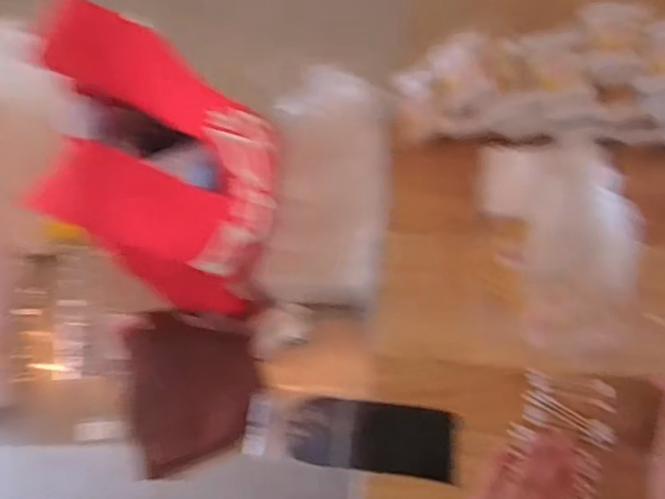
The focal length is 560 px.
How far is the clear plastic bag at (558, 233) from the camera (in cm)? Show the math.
Edge pixels: (534, 146), (607, 351)
Physical size ≈ 21.7 cm
Size in the image = √((607 − 534)² + (351 − 146)²) = 218 px
Depth = focal length × physical size ÷ size in the image = 560 × 21.7 ÷ 218 = 55.7 cm
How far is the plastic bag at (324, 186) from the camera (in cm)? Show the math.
Edge pixels: (332, 66), (311, 308)
Physical size ≈ 27.1 cm
Size in the image = √((332 − 311)² + (308 − 66)²) = 243 px
Depth = focal length × physical size ÷ size in the image = 560 × 27.1 ÷ 243 = 62.5 cm
